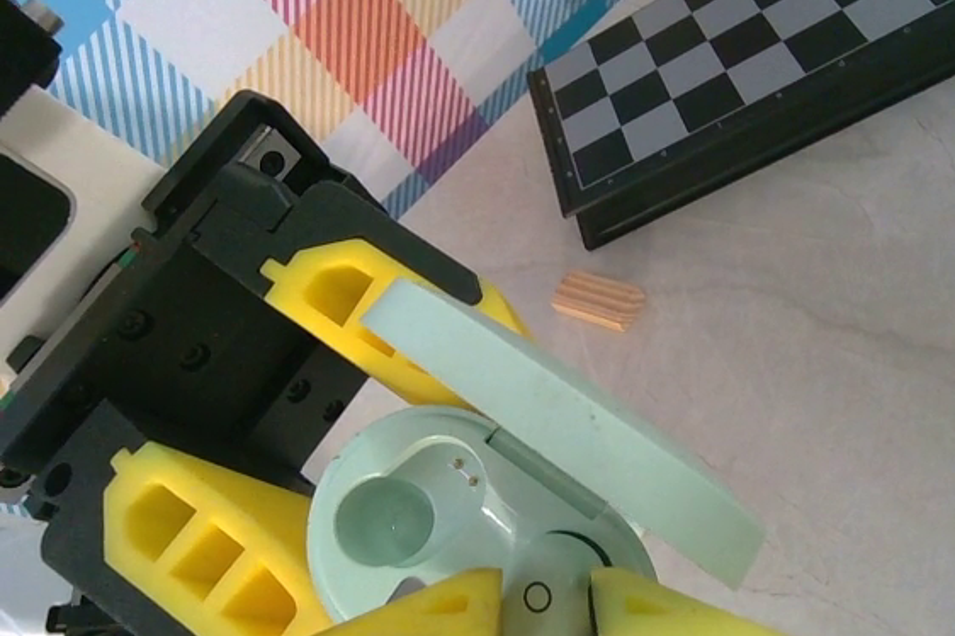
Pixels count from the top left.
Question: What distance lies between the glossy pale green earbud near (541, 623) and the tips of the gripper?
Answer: 0.1 in

